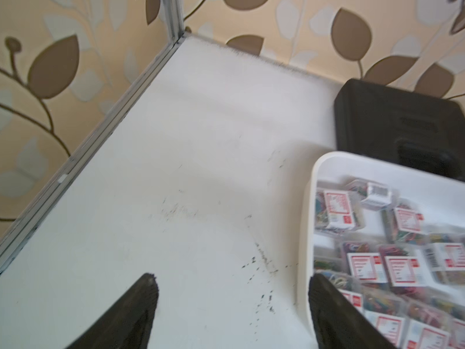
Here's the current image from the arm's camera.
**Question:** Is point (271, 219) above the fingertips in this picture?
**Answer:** yes

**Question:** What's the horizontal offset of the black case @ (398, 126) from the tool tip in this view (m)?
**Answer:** right by 0.288m

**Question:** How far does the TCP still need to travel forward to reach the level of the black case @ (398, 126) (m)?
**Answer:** 0.276m

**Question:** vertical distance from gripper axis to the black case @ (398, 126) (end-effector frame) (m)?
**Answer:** up by 0.004m

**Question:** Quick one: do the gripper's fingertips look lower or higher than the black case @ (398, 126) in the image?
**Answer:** lower

